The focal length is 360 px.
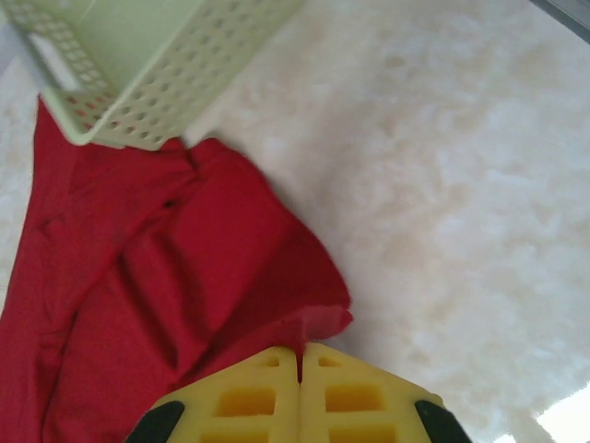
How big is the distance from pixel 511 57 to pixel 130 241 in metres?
0.320

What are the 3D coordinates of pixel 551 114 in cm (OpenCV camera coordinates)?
(15.8, -6.8, 22.0)

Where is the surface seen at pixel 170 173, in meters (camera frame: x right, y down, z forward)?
(-0.107, -0.045, 0.311)

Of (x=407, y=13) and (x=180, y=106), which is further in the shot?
(x=180, y=106)

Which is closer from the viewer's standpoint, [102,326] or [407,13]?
[407,13]

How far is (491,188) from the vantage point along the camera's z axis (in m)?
0.231

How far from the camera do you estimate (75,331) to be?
0.345 meters

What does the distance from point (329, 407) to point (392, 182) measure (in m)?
0.205

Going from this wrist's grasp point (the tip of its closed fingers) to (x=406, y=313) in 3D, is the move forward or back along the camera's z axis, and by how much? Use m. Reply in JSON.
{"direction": "forward", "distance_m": 0.153}

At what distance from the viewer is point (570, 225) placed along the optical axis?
0.215 meters

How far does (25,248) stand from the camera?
376 mm

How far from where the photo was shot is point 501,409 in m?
0.223

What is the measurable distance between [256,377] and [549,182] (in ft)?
0.745

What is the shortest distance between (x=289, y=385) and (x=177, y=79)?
258mm

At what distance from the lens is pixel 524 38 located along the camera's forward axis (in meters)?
0.228

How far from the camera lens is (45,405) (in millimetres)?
349

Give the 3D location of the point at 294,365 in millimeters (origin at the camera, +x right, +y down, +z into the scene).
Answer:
(0, 30, 78)

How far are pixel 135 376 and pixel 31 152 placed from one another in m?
0.276

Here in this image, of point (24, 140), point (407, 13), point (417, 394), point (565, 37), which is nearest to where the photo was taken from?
point (417, 394)

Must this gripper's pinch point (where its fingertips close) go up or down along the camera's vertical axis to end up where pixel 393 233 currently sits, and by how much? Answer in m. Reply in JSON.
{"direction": "up", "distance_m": 0.030}

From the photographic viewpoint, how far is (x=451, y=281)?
0.778ft

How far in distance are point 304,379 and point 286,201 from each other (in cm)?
21.8

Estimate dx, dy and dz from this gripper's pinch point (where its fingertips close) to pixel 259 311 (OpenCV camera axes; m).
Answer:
(-0.027, 0.029, 0.179)

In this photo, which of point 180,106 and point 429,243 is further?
point 180,106

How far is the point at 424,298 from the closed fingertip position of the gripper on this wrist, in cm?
17.3

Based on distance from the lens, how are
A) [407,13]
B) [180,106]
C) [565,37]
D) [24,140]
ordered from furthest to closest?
[24,140], [180,106], [407,13], [565,37]

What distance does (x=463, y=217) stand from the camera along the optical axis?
0.776 feet
